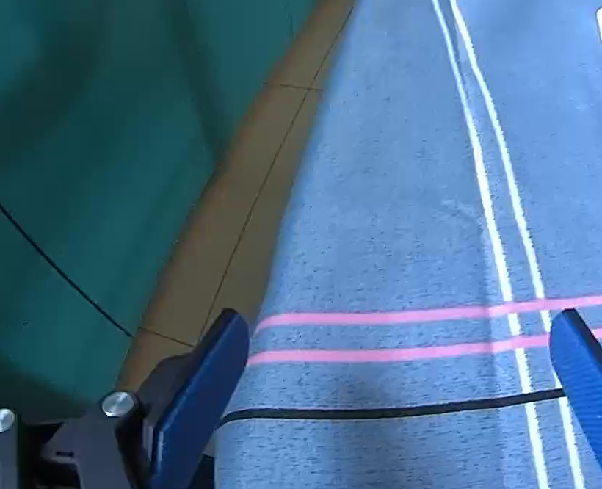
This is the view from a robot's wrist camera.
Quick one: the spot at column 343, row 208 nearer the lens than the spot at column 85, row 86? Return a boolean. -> true
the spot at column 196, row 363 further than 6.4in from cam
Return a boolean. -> false
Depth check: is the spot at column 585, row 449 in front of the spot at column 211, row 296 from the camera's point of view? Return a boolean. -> true
